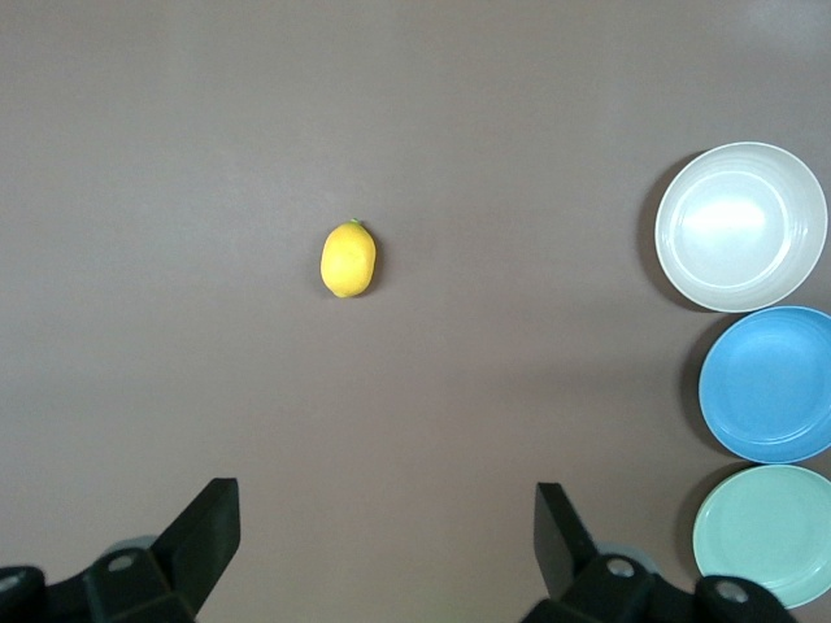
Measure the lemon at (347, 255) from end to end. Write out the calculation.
Real size: about 9.4 cm
Edges: (341, 297), (354, 219)
Size in the image = sqrt((354 - 341)^2 + (297 - 219)^2) = 79 px
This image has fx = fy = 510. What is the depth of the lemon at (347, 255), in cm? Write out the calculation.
Depth = focal length * real size / size in the image = 510 * 9.4 / 79 = 60.7 cm
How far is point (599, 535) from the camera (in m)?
0.670
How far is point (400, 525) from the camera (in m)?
0.676
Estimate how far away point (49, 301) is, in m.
0.648
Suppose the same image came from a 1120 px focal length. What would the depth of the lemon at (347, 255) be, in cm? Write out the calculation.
Depth = focal length * real size / size in the image = 1120 * 9.4 / 79 = 133.3 cm
